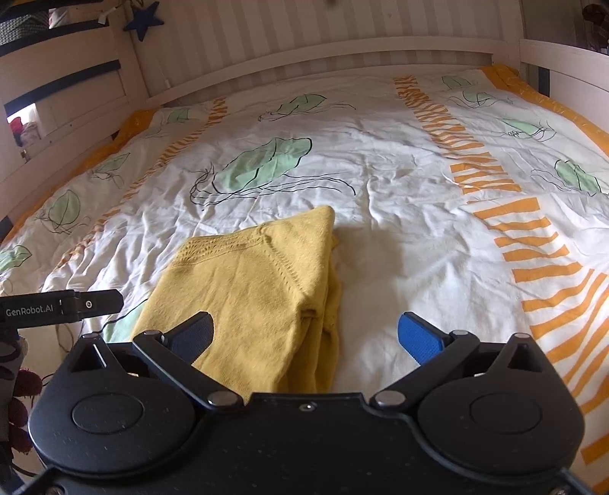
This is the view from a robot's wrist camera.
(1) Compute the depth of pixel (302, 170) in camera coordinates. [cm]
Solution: 52.5 cm
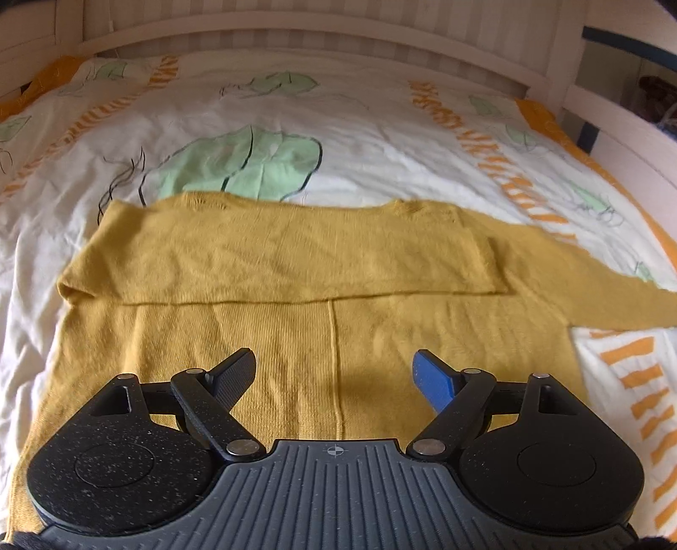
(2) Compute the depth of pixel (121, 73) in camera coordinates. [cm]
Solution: 69.1 cm
